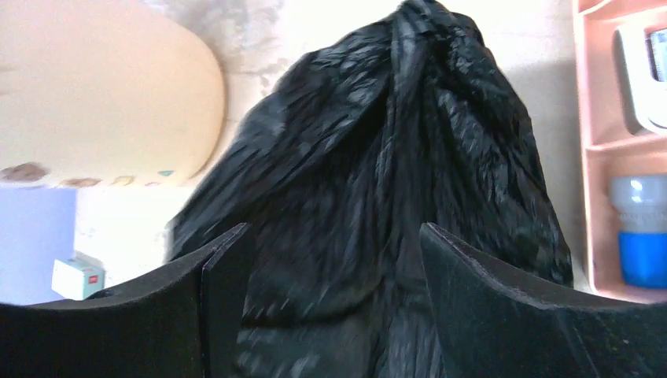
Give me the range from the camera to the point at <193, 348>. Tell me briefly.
Looks like 3.5 inches.
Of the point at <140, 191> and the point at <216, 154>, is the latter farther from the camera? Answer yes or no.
no
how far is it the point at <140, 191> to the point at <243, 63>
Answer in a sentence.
That's roughly 10.5 inches.
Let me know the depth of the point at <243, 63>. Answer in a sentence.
Its depth is about 15.8 inches.
